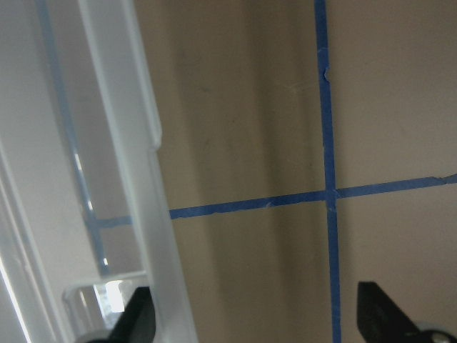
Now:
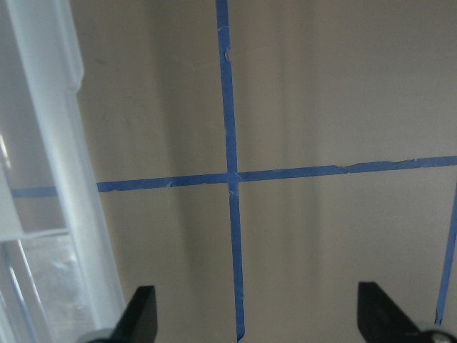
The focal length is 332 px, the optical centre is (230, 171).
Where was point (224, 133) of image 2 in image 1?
[322, 151]
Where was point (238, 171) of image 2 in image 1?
[336, 187]
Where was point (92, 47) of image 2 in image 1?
[197, 76]
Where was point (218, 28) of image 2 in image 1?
[317, 50]
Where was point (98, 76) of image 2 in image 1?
[202, 103]
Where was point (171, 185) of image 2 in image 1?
[269, 205]
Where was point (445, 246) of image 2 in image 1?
out of view
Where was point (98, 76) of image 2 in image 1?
[203, 103]
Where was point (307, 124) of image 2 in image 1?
[404, 137]
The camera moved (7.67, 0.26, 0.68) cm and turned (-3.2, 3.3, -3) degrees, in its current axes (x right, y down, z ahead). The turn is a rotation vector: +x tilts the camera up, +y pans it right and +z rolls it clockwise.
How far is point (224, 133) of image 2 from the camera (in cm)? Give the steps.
Match in image 1: (322, 151)
Lens distortion: small
Without the rotation = (322, 151) rotated by (3.2, -3.3, 3) degrees = (303, 137)
Shift in x = 303 - 224 = 79 px
Pixels from centre = 303 - 230 = 73 px
Depth = (focal length * move right - pixels from centre * move ahead) / shift = (332 * 7.67 - 73 * 0.68) / 79 = (2546.44 - 49.64) / 79 = 2496.8 / 79 = 31.6 cm
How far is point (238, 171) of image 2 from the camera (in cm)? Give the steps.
Match in image 1: (336, 187)
Lens distortion: small
Without the rotation = (336, 187) rotated by (3.2, -3.3, 3) degrees = (315, 173)
Shift in x = 315 - 238 = 77 px
Pixels from centre = 315 - 230 = 85 px
Depth = (focal length * move right - pixels from centre * move ahead) / shift = (332 * 7.67 - 85 * 0.68) / 77 = (2546.44 - 57.8) / 77 = 2488.64 / 77 = 32.3 cm
